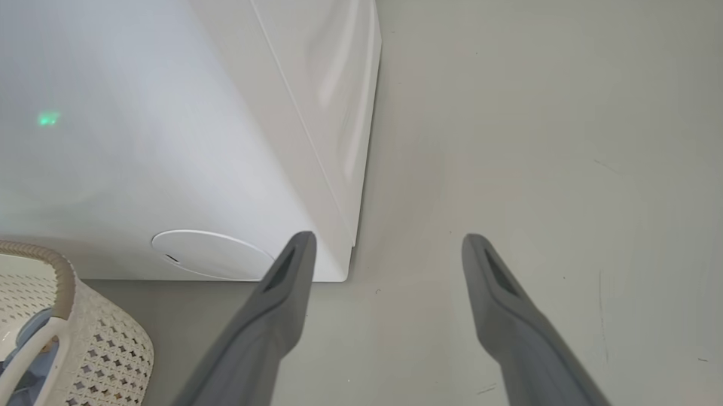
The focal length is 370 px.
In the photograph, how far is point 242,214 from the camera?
25.5 centimetres

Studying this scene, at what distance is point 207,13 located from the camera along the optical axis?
0.145 m

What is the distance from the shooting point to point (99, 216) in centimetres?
28.1

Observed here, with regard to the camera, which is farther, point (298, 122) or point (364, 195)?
point (364, 195)

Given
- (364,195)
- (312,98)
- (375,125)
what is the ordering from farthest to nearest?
(375,125)
(364,195)
(312,98)

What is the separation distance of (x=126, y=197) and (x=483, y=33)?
1.707 ft

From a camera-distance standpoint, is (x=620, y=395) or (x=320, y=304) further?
(x=320, y=304)

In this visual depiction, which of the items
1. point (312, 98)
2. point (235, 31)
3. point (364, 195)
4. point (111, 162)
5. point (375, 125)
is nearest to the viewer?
point (235, 31)

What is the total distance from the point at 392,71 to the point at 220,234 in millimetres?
365

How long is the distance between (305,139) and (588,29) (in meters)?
0.493

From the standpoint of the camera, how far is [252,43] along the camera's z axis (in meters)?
0.179

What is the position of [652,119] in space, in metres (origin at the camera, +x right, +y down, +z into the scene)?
(0.327, -0.093, 0.392)

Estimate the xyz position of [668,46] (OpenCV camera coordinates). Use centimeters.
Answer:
(40.5, -20.7, 45.0)

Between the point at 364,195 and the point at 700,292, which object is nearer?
the point at 700,292

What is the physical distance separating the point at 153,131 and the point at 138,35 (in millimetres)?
59

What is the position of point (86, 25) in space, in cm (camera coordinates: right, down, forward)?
(-10.9, -7.0, 14.3)

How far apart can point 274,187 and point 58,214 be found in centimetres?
19.1

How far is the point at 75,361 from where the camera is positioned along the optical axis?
268 millimetres

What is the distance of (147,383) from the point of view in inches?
13.84

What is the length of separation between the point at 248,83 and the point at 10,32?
0.098 m

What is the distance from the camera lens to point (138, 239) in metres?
0.308

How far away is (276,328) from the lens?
0.076m

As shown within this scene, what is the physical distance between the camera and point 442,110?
1.545 ft
